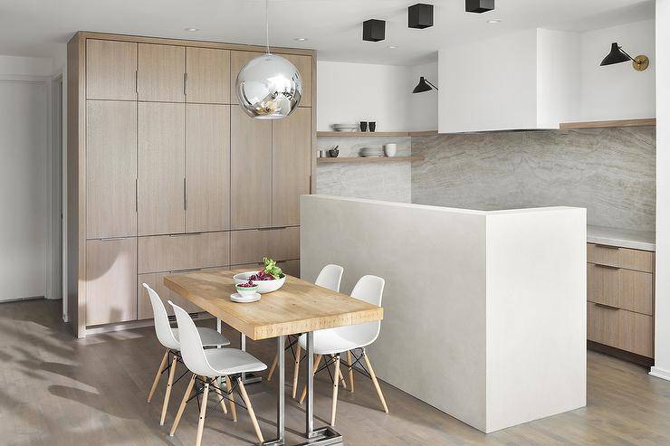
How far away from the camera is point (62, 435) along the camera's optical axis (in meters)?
3.59

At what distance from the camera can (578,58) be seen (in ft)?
18.5

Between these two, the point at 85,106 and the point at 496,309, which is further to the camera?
the point at 85,106

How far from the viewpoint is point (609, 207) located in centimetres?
552

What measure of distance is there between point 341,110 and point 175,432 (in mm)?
4467

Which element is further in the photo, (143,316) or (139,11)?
(143,316)

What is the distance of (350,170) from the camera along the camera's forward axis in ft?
24.3

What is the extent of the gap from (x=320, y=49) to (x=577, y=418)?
13.5ft

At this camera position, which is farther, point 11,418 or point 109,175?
point 109,175

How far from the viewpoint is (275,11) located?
4746 mm

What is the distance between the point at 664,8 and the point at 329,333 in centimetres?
310

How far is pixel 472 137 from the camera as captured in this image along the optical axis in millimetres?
6910

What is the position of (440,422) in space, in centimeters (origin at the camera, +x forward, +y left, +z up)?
(371, -60, -113)

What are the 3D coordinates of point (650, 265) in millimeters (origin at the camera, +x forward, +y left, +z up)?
(4574, -2207, -298)

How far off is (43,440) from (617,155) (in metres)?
4.68

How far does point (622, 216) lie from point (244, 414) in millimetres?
3520

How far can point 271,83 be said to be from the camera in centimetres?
321

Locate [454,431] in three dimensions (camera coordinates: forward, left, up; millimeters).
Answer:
(3590, -653, -1148)

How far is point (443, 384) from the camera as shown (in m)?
3.86

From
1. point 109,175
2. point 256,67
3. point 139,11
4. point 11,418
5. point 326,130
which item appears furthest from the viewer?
point 326,130

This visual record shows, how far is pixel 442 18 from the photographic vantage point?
504 centimetres

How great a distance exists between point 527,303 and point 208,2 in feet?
9.48

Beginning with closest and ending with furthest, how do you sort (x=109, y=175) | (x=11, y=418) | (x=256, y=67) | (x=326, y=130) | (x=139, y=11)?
(x=256, y=67) < (x=11, y=418) < (x=139, y=11) < (x=109, y=175) < (x=326, y=130)
